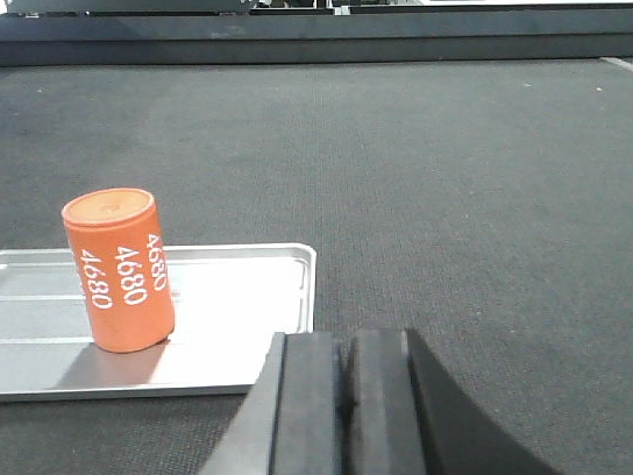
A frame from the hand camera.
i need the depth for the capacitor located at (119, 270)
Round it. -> Its depth is about 30 centimeters.
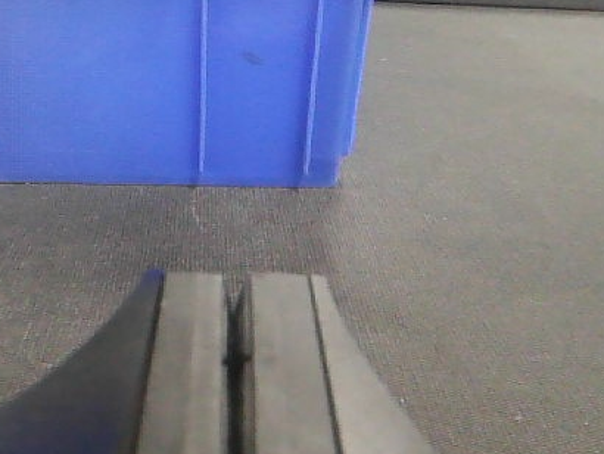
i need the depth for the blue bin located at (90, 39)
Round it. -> Its depth is about 40 centimeters.
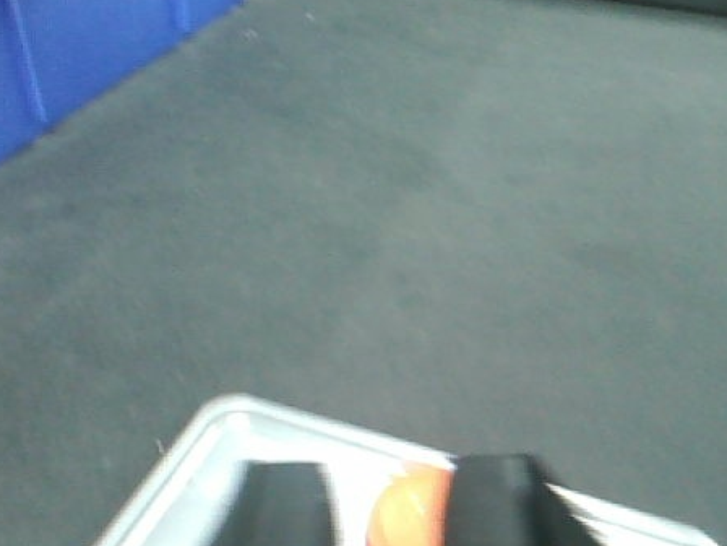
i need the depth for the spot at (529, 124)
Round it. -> Its depth is about 63 centimeters.
